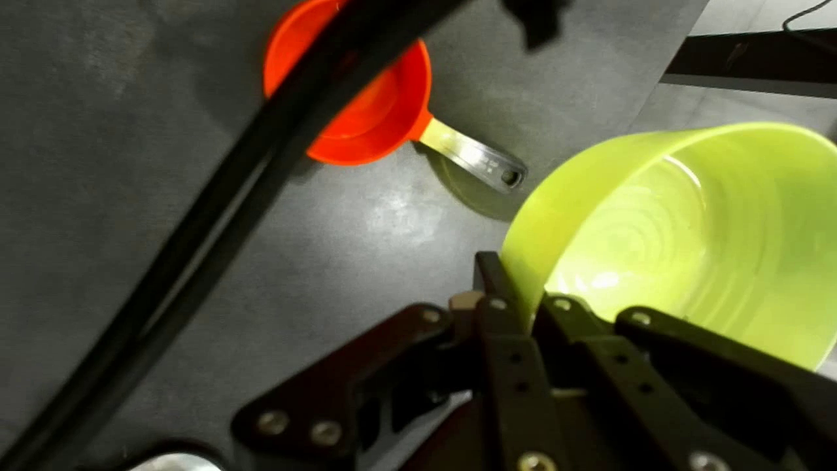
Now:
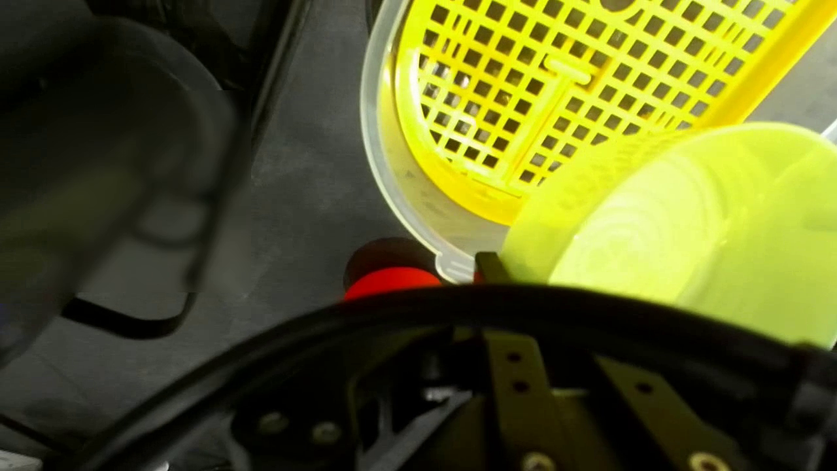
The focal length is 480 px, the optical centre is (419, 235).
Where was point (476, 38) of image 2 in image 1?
out of view
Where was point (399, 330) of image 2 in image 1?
on the gripper
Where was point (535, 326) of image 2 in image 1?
on the gripper
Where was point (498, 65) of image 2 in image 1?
out of view
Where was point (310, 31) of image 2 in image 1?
out of view
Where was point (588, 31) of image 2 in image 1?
out of view
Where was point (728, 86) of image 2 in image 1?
out of view
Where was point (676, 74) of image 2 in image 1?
out of view
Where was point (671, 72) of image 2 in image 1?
out of view
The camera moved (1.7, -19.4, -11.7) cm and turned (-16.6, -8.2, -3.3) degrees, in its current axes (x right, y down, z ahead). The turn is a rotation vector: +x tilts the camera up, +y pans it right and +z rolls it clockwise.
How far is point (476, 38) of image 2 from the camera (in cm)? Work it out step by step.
Same point in image 1: out of view, so can't triangulate
Estimated depth ≈ 21.7 cm
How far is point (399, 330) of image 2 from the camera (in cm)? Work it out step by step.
Same point in image 1: it moves with the camera, so can't triangulate
Estimated depth ≈ 11.1 cm
